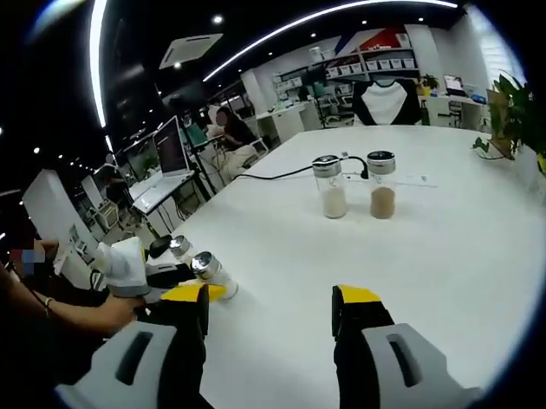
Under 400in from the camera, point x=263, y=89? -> Yes.
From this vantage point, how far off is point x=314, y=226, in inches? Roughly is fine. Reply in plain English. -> Relative to the camera, point x=314, y=226 sits at a depth of 15in.
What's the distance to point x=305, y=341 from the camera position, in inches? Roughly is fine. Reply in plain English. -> Point x=305, y=341 lies at roughly 7in from the camera.
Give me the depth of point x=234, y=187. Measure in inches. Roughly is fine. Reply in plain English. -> Point x=234, y=187 appears at a camera distance of 28in.
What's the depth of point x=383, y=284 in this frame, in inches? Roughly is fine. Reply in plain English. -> The range from the camera to point x=383, y=284 is 8in.
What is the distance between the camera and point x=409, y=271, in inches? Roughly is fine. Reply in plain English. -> Point x=409, y=271 has a depth from the camera of 8in.
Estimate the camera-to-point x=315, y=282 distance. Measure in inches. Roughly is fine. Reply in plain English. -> From the lens, point x=315, y=282 is about 10in away.
